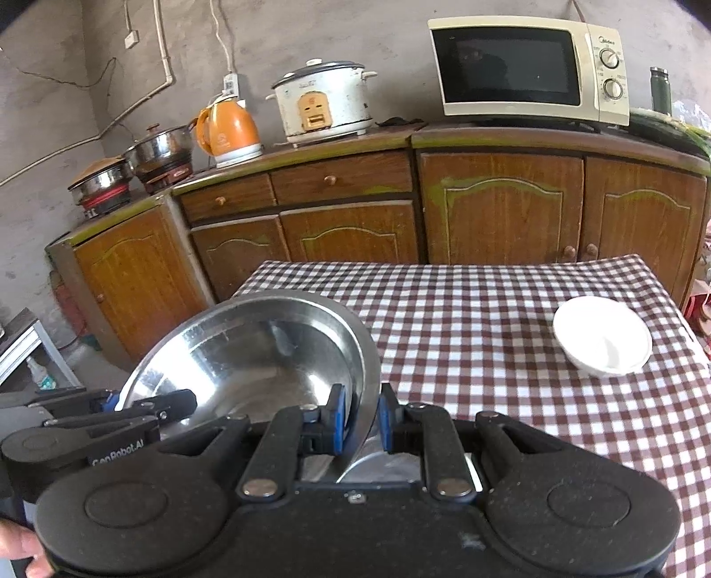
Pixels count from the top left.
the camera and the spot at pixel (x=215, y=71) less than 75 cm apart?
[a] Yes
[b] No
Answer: [b] No
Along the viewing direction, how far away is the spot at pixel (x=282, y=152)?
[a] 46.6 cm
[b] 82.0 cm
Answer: [b] 82.0 cm
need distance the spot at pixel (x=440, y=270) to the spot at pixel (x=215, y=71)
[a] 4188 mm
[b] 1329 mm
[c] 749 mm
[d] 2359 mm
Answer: [b] 1329 mm
